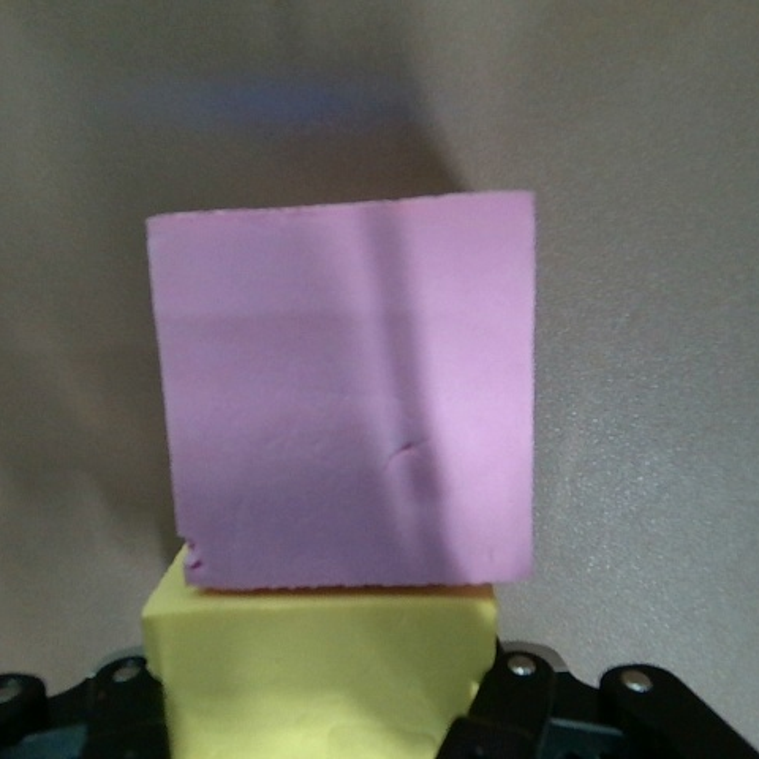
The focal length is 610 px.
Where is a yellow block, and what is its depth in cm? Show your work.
Position in the image: (361, 672)
Edges: (147, 656), (494, 656)
Size in the image = 494 − 147 = 347 px
Actual size ≈ 6.2 cm
Depth = focal length × actual size ÷ size in the image = 610 × 6.2 ÷ 347 = 10.9 cm
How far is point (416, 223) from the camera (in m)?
0.092
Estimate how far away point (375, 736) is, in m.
0.113
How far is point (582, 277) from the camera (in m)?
0.149
